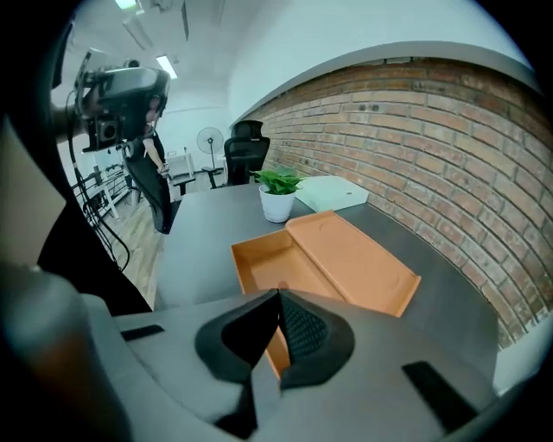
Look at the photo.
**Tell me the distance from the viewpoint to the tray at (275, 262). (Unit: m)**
That's 0.283 metres.

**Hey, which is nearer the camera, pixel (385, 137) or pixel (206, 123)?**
Pixel (385, 137), I think.

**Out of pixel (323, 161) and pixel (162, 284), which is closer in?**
pixel (162, 284)

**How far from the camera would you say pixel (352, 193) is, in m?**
0.501 metres or so.

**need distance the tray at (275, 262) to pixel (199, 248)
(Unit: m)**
Just about 0.201 metres.

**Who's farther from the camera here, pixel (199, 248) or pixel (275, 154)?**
Pixel (275, 154) is more distant.

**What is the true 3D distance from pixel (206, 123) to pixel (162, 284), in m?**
Looks like 4.817 metres.

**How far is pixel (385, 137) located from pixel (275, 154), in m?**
approx 1.171 metres

